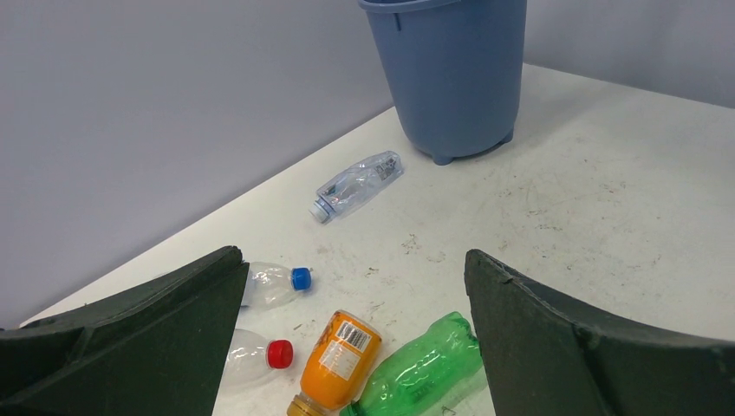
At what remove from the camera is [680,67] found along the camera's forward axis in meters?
0.64

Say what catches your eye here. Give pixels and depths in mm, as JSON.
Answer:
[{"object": "bin", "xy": [452, 78], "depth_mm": 520}, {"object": "orange bottle", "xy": [341, 355], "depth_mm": 382}]

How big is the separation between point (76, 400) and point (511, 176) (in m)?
0.60

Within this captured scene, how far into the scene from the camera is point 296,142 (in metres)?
0.77

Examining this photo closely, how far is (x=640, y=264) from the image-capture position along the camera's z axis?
0.43 metres

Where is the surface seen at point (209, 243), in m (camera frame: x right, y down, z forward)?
(-0.277, 0.055, 0.664)

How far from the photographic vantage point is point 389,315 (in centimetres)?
47.0

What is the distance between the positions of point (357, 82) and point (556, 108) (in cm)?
38.8

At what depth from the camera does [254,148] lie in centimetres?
72.7

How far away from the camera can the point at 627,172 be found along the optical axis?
532 millimetres

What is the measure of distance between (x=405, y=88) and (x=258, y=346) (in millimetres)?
415

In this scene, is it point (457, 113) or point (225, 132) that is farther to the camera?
point (225, 132)

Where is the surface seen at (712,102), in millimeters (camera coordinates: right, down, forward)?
(587, -186, 628)

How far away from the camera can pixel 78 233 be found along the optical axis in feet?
2.07

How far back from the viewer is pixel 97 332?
0.07m

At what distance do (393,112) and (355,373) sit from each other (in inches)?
23.23

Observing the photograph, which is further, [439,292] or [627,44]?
[627,44]

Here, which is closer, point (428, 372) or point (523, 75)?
point (428, 372)
